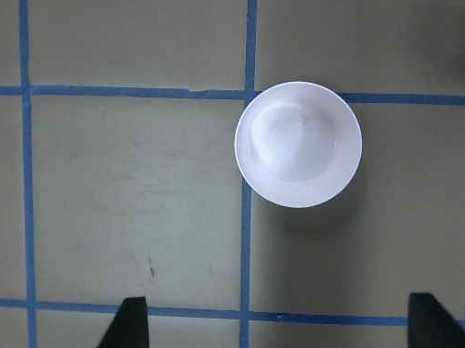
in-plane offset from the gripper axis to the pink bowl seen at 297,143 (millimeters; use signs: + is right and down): (46, -35)
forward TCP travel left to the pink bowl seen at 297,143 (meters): 0.29
